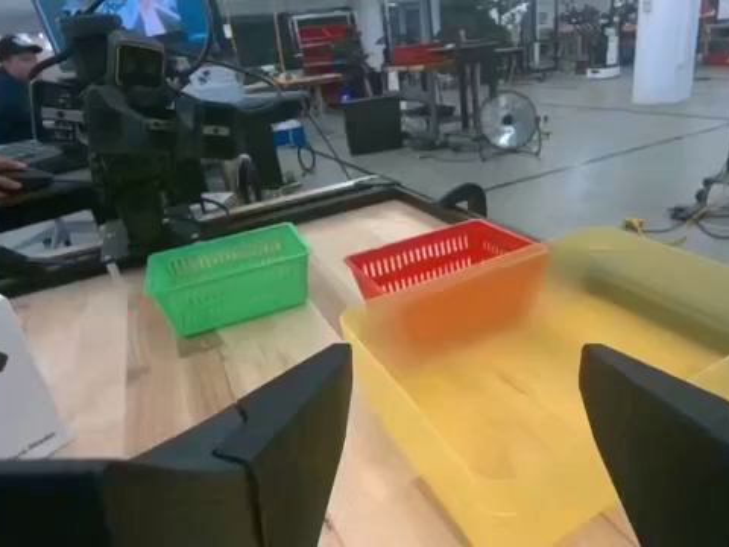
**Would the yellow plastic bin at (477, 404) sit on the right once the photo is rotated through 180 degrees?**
No

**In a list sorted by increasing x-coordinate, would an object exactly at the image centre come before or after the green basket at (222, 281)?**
After

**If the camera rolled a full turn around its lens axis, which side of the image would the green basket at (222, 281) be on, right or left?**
Left

